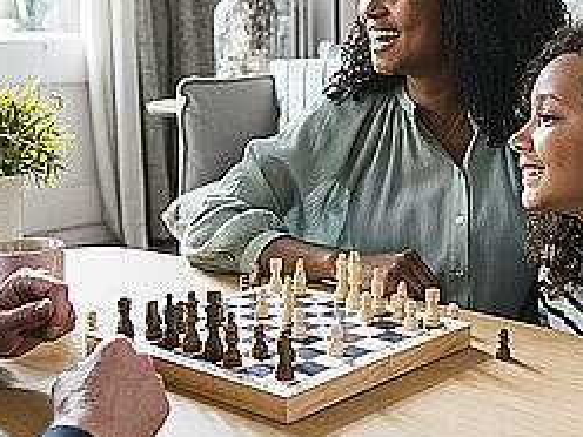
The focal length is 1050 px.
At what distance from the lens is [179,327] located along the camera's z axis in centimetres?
108

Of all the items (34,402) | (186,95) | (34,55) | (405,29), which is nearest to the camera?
(34,402)

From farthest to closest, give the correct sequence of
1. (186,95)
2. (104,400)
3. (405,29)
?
(186,95) > (405,29) > (104,400)

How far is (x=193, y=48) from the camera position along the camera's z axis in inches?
158

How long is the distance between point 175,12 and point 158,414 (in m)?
3.30

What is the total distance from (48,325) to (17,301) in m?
0.05

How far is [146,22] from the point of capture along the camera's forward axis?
390 cm

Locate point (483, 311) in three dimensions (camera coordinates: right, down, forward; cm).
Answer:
(27, 13, 146)

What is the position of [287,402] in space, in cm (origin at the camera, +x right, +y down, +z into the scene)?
(0, 16, 92)

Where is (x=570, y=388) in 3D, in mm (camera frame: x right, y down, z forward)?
(265, 161, 1006)

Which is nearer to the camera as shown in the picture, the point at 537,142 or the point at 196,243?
the point at 537,142

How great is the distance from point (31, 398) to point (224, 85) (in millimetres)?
1564

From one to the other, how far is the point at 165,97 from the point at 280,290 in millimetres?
2876

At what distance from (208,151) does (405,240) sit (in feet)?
3.41

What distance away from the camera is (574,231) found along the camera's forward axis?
51.2 inches

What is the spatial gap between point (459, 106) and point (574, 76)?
375 millimetres

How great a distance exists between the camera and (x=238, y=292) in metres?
1.36

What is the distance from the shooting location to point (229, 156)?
250cm

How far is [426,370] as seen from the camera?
1067 mm

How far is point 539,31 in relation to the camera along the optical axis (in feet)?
5.09

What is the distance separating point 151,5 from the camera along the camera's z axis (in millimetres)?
3916

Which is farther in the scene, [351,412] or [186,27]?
[186,27]

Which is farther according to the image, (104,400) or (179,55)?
(179,55)
